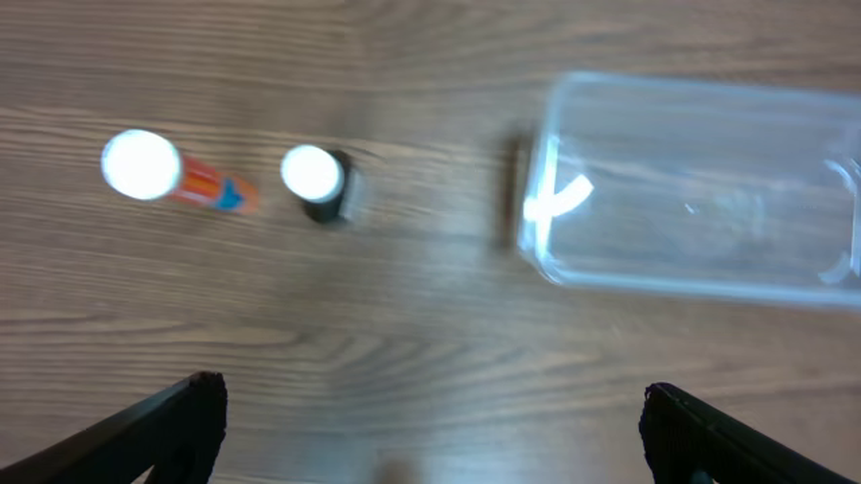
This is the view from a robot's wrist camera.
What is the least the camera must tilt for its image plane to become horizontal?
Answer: ~2 degrees
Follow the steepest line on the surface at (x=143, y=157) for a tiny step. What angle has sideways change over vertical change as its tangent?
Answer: ~83 degrees
